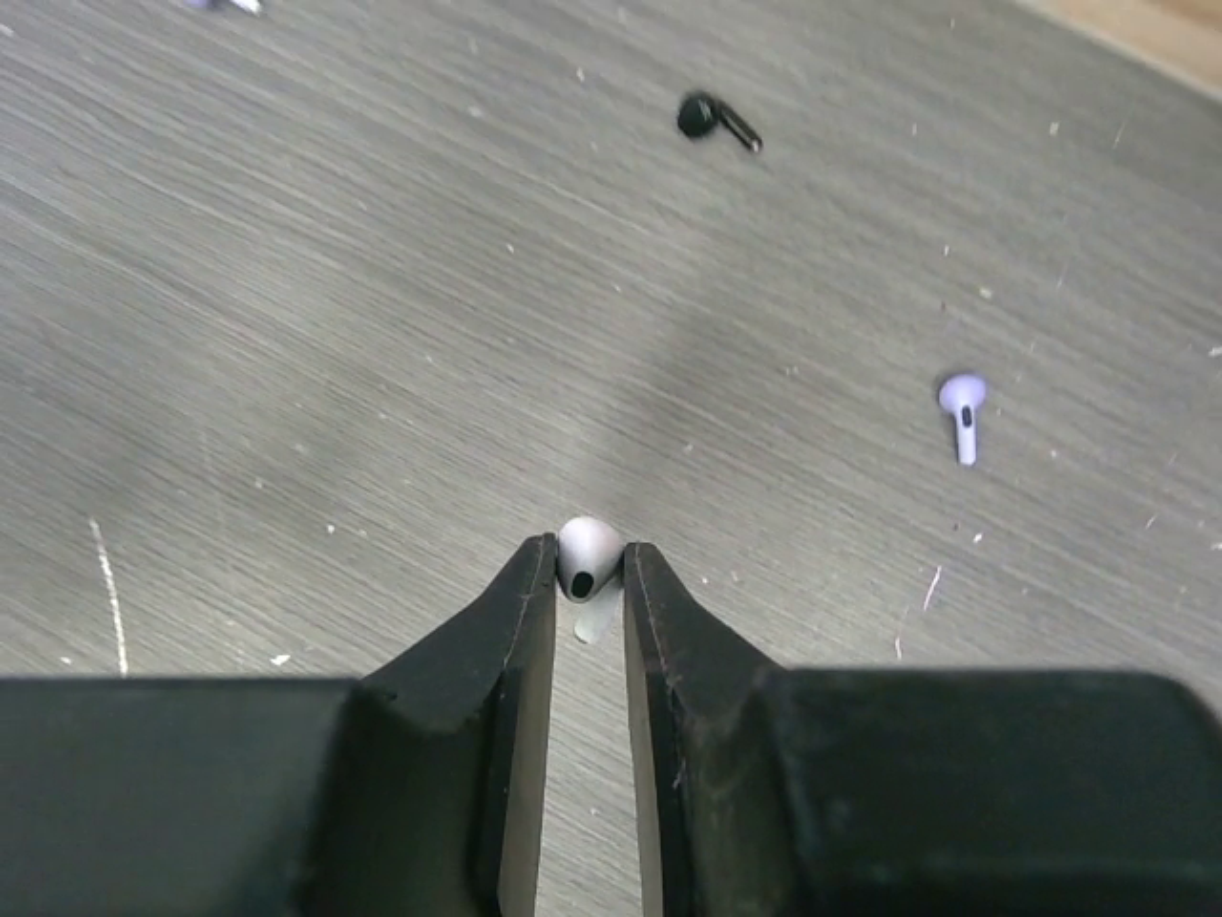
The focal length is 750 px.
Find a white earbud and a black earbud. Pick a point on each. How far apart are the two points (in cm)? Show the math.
White earbud: at (961, 396), depth ≈ 26.8 cm
Black earbud: at (701, 109), depth ≈ 27.2 cm
Offset in the image plane ≈ 14.0 cm
Depth offset = 27.2 − 26.8 = 0.4 cm
Total distance = √(offset in the image plane² + depth offset²) = √(14.0² + 0.4²) = 14.0 cm
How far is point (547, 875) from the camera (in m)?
0.298
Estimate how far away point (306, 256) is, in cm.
29.3
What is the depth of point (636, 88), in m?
0.281
